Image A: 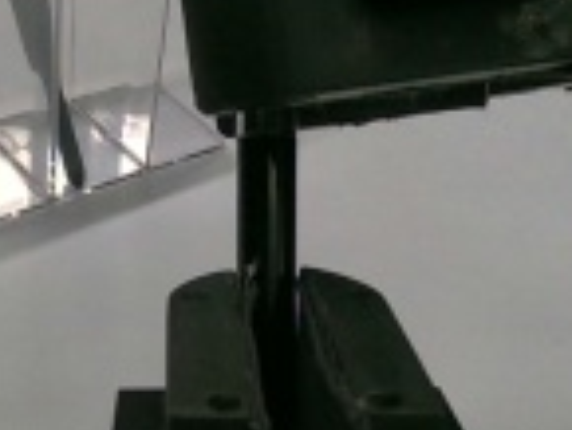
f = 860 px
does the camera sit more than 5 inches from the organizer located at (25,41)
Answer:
yes
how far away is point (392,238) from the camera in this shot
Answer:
approx. 12.9 inches
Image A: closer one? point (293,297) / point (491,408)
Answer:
point (293,297)
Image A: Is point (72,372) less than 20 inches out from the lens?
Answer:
yes
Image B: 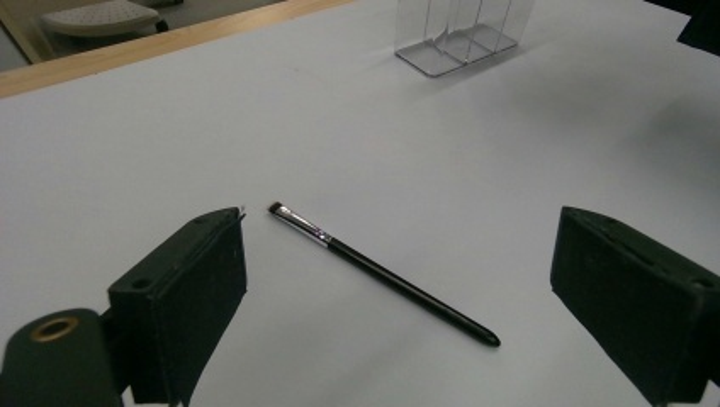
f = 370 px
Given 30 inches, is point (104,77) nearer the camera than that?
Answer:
yes
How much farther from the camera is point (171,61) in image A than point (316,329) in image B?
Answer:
4.6 inches
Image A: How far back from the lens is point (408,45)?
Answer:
approx. 2.9 inches
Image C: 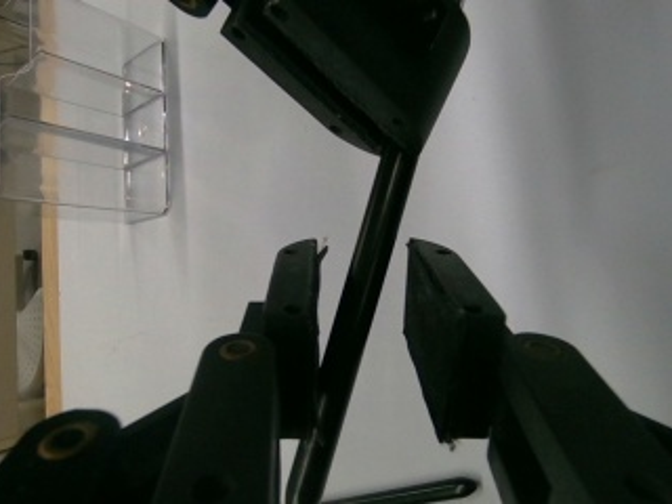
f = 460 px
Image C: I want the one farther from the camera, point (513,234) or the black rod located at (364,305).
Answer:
point (513,234)
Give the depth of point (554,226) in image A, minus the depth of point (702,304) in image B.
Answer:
11.7 inches
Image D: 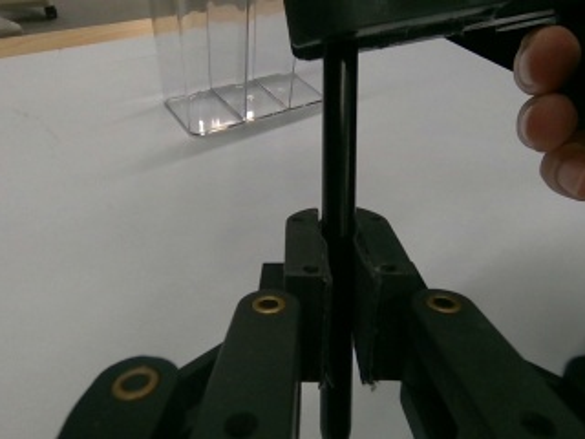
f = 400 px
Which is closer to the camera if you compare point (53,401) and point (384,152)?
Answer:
point (53,401)
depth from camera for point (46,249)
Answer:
approx. 8.2 inches
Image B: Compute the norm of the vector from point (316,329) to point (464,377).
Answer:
approx. 2.9 inches
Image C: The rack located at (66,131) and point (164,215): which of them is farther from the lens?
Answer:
point (164,215)
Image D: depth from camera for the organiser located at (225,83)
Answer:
approx. 10.7 inches
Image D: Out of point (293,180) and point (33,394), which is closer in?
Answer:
point (33,394)
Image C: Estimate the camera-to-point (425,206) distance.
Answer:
approx. 7.7 inches
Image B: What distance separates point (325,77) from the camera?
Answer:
approx. 13.2 inches
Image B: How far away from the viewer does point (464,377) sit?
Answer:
approx. 6.7 inches
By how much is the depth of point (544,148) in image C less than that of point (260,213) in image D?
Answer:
3.0 inches
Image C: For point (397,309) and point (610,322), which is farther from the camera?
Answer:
point (397,309)
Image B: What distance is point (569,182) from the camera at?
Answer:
approx. 10.0 inches
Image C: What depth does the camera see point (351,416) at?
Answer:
approx. 8.4 inches
